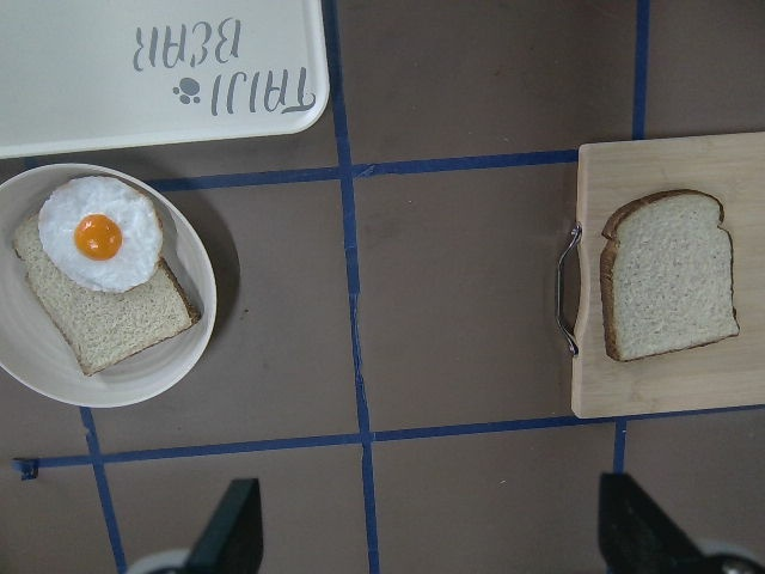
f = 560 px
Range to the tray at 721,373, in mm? 493mm
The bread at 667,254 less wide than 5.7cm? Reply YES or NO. NO
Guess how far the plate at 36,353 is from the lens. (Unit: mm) 466mm
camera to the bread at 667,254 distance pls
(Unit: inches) 17.6in
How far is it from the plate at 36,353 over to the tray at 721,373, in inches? 23.3in
